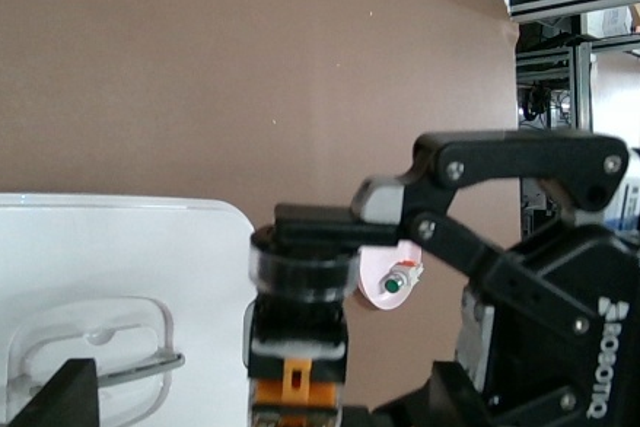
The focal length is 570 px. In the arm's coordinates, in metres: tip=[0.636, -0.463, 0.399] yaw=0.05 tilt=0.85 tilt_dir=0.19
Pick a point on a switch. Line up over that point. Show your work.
Switch: at (298, 347)
Going straight down, the gripper lands at: (260, 390)
Gap right in the picture ≈ 0.006 m
Gap up in the picture ≈ 0.014 m
Picture right, in the arm's axes = (cos(yaw), sin(yaw)) = (cos(0.05), sin(0.05)) = (0.999, 0.050)
Picture up, in the arm's axes = (-sin(yaw), cos(yaw)) = (-0.050, 0.999)
Move = gap right × picture right + gap up × picture up = 0.006 × (0.999, 0.050) + 0.014 × (-0.050, 0.999) = (0.005, 0.014) m
Goal = tip + move = (0.636, -0.463) + (0.005, 0.014) = (0.641, -0.449) m
Distance to move = √(0.005² + 0.014²) = 0.015 m
Lined up before the move (within 0.02 m)? 0.015 < 0.02, so yes
